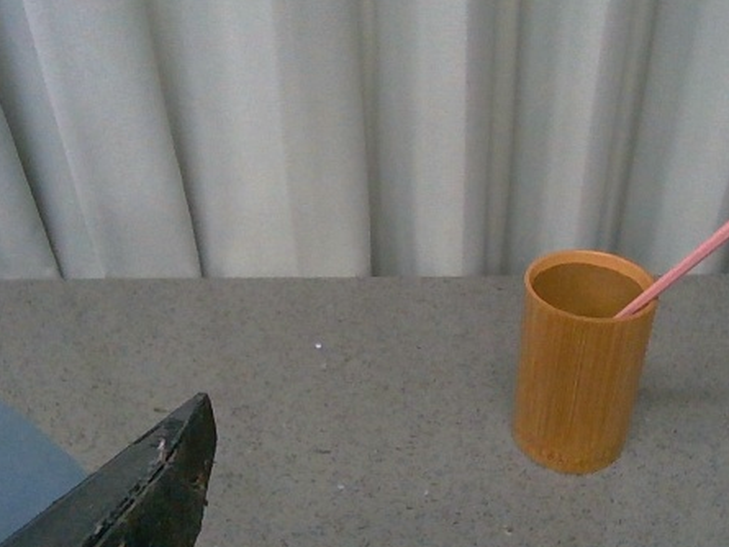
(1) Camera-to-point at column 444, row 182 range?
Solution: Around 60.5 centimeters
(2) distance from camera to the point at column 479, row 356?
Solution: Around 53.9 centimeters
(3) What distance is the point at column 523, row 262 from the camera at?
Solution: Around 67.3 centimeters
(4) Farther one, the point at column 330, row 48 or the point at column 487, row 238?
Solution: The point at column 487, row 238
(5) How far is the point at column 330, row 48 from the point at column 444, row 182?
Solution: Around 15.8 centimeters
(6) Which is closer to where the photo was taken from, the point at column 557, row 397 or the point at column 380, row 135?
Solution: The point at column 557, row 397
